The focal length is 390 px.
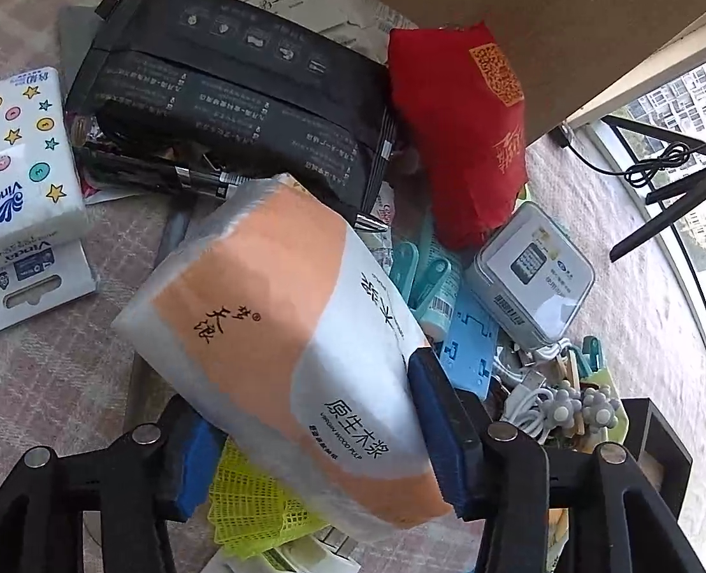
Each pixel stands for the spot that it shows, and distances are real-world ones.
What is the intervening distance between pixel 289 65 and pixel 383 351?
4.90 inches

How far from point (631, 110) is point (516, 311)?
0.34 metres

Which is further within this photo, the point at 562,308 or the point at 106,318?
the point at 562,308

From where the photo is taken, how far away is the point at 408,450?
0.09 metres

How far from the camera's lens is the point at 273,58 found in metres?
0.14

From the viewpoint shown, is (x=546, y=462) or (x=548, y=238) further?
(x=548, y=238)

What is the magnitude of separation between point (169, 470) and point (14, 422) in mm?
106

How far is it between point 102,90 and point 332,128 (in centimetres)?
9.7

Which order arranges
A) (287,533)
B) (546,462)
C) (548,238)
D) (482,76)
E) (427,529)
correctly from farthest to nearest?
(548,238)
(427,529)
(482,76)
(287,533)
(546,462)

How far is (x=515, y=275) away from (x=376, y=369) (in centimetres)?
14.0

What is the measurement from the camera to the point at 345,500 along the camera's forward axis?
96mm

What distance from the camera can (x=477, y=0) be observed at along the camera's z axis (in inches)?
7.93

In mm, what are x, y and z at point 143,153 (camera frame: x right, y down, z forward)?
(-85, -53, 136)

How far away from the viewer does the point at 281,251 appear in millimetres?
83

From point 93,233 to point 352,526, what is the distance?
146 millimetres

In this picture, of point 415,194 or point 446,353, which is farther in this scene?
point 415,194

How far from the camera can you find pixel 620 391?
325mm

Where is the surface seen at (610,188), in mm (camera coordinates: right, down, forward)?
(313, -109, 386)

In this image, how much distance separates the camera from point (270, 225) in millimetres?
85

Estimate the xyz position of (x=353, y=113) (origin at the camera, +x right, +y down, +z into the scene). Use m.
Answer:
(0.001, -0.077, 0.162)

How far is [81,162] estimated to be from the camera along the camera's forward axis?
0.424 feet

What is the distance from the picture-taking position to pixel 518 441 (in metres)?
0.08

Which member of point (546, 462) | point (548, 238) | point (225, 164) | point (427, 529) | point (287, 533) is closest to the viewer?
point (546, 462)
